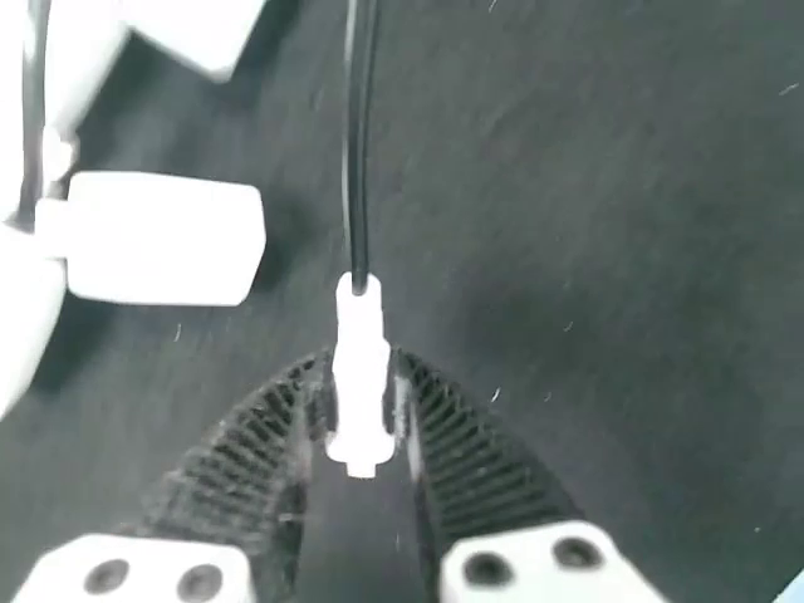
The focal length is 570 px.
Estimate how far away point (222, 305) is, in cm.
18.5
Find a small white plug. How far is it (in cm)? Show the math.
Position in the image: (359, 333)
Edge pixels: (333, 374), (387, 377)
Size in the image = √((387 − 333)² + (377 − 374)²) = 54 px
Actual size ≈ 1.2 cm
Depth = focal length × actual size / size in the image = 570 × 1.2 / 54 = 12.7 cm
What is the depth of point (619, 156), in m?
0.198
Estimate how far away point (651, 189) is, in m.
0.202
